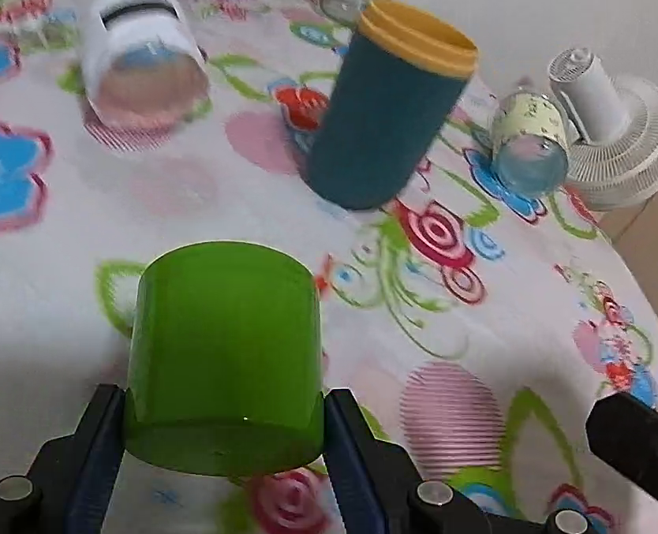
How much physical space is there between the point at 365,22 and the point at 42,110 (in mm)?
187

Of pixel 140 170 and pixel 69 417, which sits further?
pixel 140 170

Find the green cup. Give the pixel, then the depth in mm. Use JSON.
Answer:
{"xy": [223, 365], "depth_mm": 100}

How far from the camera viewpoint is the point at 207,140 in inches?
10.49

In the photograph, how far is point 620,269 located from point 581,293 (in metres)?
0.098

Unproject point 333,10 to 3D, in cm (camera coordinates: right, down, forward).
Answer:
(1.7, -28.6, 49.3)

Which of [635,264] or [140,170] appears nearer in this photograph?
[140,170]

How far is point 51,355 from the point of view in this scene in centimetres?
15.2

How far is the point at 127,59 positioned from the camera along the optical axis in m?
0.204

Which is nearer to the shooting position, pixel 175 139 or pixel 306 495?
pixel 306 495

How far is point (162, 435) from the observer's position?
9.7 cm

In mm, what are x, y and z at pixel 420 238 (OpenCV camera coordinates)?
(54, -16, 280)

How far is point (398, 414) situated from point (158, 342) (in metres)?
0.123

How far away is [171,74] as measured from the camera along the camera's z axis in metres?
0.222

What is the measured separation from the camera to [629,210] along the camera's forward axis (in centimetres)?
120.3

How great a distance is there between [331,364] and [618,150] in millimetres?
758

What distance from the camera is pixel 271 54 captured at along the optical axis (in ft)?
1.247

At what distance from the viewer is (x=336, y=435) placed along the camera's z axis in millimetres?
105

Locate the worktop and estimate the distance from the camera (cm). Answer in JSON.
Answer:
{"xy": [26, 352], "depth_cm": 14.8}
